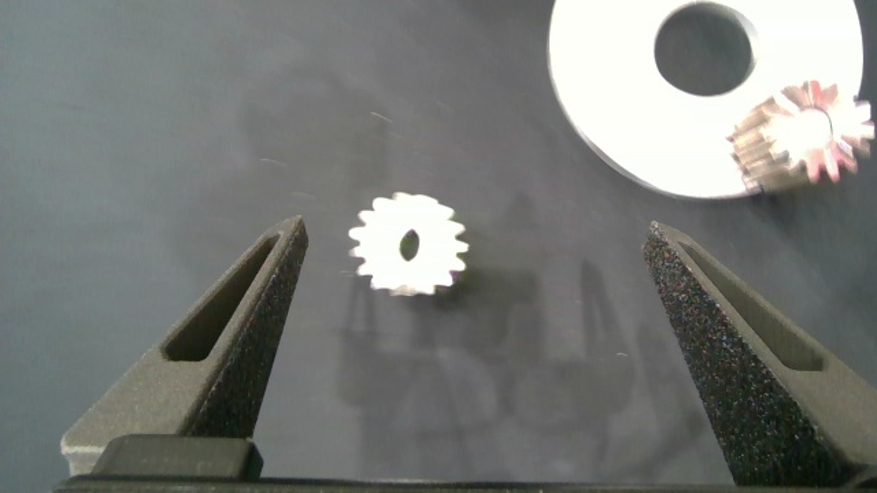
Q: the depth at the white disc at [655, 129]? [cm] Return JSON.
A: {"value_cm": 20.1}
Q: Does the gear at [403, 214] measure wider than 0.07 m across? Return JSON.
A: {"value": false}
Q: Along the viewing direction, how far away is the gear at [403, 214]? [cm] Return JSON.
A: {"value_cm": 18.0}
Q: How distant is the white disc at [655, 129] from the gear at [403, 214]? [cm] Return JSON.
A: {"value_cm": 12.1}
